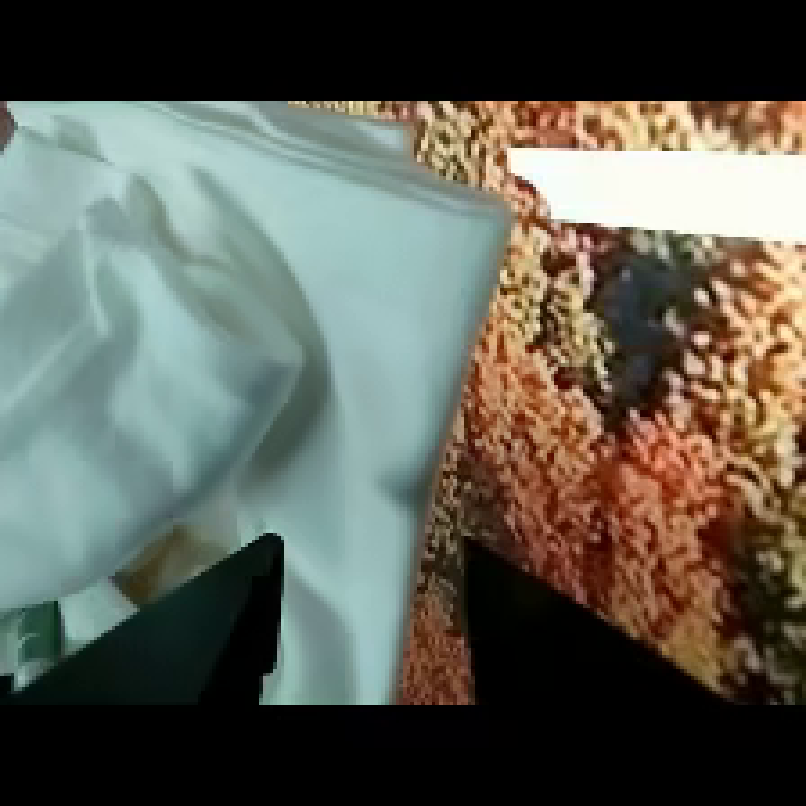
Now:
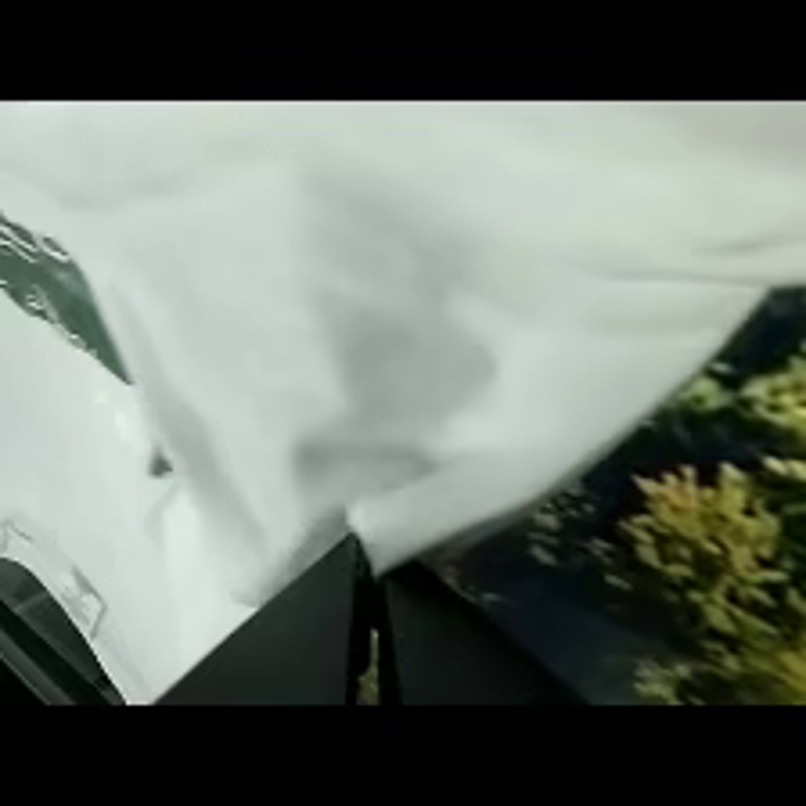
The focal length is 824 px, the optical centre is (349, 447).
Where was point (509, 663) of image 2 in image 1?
on the gripper
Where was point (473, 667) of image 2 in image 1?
on the gripper
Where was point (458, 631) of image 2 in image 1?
on the gripper
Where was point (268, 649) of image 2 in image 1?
on the gripper
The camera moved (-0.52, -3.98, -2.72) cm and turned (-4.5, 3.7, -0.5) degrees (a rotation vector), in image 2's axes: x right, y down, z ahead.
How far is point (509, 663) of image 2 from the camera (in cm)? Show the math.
Same point in image 1: it moves with the camera, so can't triangulate
Estimated depth: about 10.7 cm
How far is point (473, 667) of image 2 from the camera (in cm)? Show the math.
Same point in image 1: it moves with the camera, so can't triangulate
Estimated depth: about 10.5 cm
